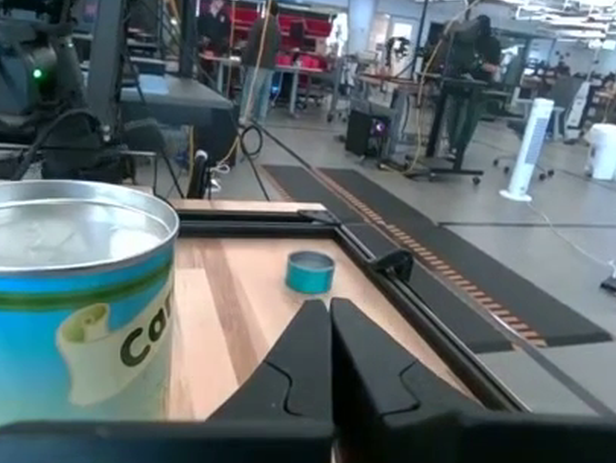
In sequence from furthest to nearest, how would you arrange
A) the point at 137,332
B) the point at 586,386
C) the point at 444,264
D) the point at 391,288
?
the point at 444,264 > the point at 586,386 > the point at 391,288 > the point at 137,332

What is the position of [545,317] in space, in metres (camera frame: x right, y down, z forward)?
(1.196, 0.437, 2.579)

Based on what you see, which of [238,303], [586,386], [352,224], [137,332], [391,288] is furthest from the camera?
[586,386]

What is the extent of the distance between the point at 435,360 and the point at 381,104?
5.07 metres

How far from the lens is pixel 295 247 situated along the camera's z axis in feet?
2.61

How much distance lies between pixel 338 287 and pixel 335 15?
5.11m

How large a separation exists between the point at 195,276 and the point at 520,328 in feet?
7.09

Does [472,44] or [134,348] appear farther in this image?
[472,44]

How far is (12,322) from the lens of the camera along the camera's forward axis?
110 mm

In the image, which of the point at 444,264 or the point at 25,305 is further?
the point at 444,264

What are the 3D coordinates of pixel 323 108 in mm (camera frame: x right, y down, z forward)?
(156, -1375, 5591)

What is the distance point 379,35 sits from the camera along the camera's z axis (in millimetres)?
5377

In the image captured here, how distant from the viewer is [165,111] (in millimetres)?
1297

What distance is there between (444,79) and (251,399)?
215.21 inches

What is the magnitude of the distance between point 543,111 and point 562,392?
10.686ft

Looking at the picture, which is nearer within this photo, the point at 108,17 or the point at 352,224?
the point at 108,17

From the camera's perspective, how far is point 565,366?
85.79 inches

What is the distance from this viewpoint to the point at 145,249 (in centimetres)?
12.6

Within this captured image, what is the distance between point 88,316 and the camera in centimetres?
11.7

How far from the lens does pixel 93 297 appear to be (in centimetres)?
11.6

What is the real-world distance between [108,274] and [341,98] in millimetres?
5631

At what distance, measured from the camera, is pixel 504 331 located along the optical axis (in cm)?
234.8

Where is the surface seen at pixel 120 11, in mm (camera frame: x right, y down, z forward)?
(-249, -291, 636)
